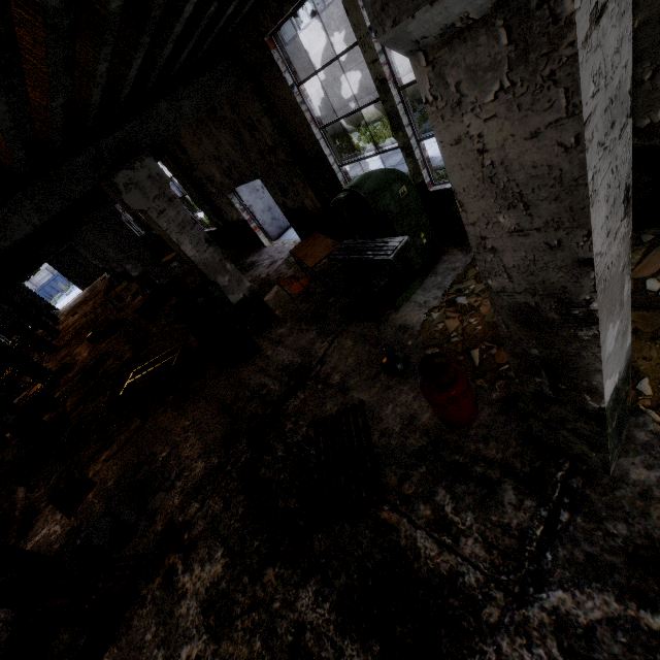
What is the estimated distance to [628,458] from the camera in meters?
2.73

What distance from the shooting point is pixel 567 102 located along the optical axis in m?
1.11

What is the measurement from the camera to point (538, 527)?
8.95 ft

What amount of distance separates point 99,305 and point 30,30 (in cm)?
2364

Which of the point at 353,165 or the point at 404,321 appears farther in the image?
the point at 353,165

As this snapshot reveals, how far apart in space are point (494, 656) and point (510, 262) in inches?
110

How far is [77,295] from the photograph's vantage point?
34031mm

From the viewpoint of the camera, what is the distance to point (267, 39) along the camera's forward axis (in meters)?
5.53

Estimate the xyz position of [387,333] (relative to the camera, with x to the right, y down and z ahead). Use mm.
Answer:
(925, 58, 5332)

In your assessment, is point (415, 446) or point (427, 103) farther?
point (415, 446)

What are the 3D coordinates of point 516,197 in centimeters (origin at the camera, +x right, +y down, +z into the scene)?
(82, -59, 146)

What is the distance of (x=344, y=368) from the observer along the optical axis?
5285 millimetres

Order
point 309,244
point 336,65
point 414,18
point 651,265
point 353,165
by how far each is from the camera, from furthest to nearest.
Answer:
point 336,65 → point 353,165 → point 309,244 → point 651,265 → point 414,18

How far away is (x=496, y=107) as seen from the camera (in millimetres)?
1247

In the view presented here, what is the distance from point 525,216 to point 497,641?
9.72 ft

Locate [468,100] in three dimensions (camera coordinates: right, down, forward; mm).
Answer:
(541, -895, 1287)

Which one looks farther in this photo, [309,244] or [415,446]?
[309,244]

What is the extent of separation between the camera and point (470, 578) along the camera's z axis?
2.73 m

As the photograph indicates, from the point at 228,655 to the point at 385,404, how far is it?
3.05 m

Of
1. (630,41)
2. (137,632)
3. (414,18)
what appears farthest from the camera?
(137,632)

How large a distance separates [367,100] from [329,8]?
376 cm

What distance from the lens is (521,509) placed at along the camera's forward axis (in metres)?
2.87

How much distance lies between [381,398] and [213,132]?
809 centimetres
